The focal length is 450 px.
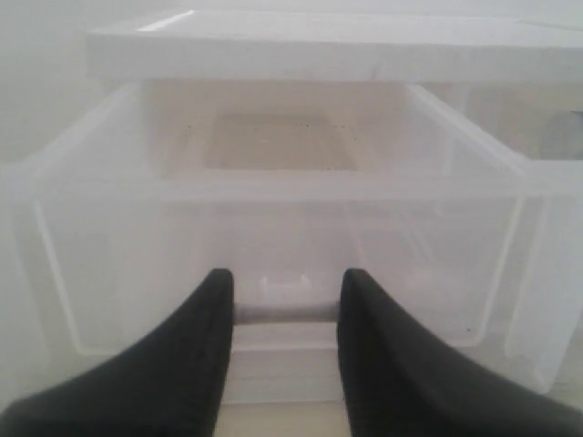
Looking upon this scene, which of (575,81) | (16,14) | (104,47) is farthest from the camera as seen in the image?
(16,14)

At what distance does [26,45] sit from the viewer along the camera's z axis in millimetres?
420

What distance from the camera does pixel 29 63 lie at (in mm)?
427

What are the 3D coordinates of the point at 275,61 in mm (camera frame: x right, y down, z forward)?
(-6, -62, 204)

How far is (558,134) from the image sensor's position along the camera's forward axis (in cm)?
24.6

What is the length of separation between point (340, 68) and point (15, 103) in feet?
1.235

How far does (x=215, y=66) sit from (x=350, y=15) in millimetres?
254

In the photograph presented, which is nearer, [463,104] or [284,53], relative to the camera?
[284,53]

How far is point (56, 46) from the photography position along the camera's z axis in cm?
42.2

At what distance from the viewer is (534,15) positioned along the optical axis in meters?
0.433

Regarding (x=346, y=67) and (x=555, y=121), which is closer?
(x=346, y=67)

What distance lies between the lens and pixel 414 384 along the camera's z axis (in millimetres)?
64

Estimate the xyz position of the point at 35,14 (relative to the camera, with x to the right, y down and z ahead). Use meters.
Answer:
(-0.229, -0.166, 0.409)

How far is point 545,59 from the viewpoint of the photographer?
21.4cm

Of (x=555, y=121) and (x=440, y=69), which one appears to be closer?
(x=440, y=69)

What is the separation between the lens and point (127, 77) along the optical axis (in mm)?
203

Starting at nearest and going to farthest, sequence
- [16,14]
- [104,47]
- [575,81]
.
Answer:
[104,47], [575,81], [16,14]

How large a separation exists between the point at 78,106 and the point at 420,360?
0.454 m

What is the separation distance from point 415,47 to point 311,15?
0.764ft

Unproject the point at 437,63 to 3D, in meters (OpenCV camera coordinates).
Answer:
(0.070, -0.064, 0.213)

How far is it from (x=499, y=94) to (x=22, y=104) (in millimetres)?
429

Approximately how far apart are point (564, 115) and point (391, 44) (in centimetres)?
10.6

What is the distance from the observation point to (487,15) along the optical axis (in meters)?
0.432
